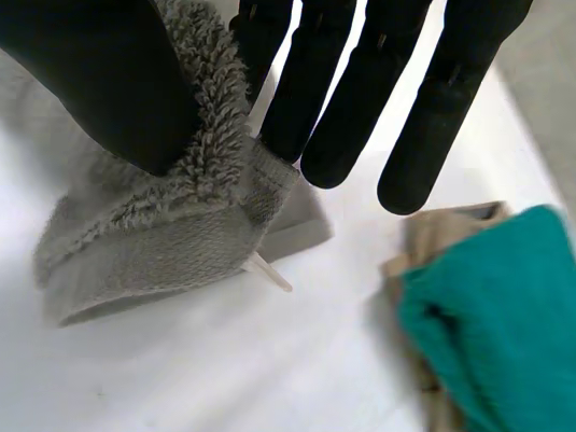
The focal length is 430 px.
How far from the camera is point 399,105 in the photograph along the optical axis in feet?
1.53

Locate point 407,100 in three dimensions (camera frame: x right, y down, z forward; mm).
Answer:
(134, -129, 476)

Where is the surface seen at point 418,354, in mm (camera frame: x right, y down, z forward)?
(110, 117, 366)

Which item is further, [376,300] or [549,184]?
[549,184]

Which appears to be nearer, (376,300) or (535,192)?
(376,300)

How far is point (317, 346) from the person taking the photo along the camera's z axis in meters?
0.31

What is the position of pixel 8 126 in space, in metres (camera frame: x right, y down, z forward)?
(-0.153, -0.049, 0.222)

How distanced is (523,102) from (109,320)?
25.77 inches

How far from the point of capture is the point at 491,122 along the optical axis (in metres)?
0.59

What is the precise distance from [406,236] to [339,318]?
118 millimetres

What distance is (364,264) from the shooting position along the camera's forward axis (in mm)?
364

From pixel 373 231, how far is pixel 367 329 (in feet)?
0.28

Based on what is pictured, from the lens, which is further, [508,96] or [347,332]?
[508,96]

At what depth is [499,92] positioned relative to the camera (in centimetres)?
64.1

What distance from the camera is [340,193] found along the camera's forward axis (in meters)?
0.38

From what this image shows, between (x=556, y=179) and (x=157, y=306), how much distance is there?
2.073ft

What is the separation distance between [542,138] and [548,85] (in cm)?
7.7

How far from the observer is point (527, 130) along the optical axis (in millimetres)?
654

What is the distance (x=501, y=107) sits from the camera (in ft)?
2.06

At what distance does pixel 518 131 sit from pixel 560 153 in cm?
6.7

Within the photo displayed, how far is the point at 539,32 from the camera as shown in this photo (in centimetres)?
59.7
